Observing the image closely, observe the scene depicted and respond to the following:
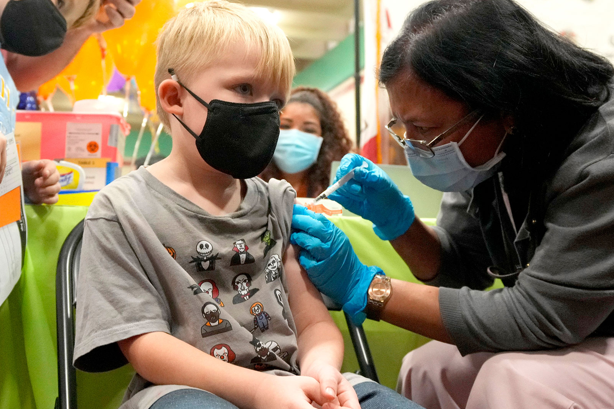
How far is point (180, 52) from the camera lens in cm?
112

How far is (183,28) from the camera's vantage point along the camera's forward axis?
1132 mm

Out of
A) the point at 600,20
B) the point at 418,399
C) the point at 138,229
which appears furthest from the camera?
the point at 600,20

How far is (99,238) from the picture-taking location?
97cm

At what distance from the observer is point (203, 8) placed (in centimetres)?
116

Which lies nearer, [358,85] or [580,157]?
[580,157]

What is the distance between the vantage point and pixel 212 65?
3.57 ft

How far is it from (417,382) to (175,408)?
0.72 m

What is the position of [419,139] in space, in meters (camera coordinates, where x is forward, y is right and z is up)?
(1.33, 0.23, 0.13)

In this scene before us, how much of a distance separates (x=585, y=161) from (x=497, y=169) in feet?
0.72

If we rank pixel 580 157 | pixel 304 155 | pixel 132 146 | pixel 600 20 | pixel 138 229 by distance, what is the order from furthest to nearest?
pixel 132 146 → pixel 600 20 → pixel 304 155 → pixel 580 157 → pixel 138 229

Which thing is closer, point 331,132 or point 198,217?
point 198,217

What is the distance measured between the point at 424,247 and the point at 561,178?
0.41 metres

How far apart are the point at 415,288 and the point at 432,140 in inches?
12.0

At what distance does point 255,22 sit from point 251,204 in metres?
0.33

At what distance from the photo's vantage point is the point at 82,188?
153 centimetres

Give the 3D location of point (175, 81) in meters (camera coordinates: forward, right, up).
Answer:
(1.11, -0.23, 0.22)

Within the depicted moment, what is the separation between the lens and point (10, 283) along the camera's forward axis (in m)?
1.13

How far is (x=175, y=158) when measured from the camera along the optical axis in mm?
1133

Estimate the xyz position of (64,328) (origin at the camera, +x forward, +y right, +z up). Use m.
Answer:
(1.03, -0.41, -0.21)

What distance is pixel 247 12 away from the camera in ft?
3.83

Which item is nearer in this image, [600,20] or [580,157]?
[580,157]

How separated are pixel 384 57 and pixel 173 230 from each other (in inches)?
24.5
